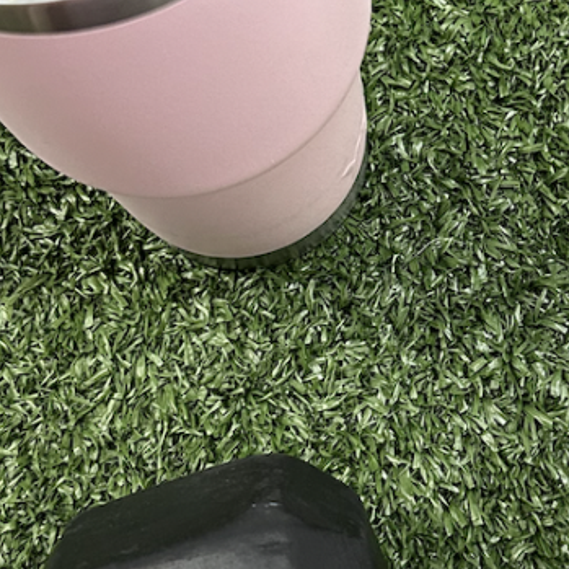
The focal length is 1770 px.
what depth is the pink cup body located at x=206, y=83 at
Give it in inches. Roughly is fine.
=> About 15 in
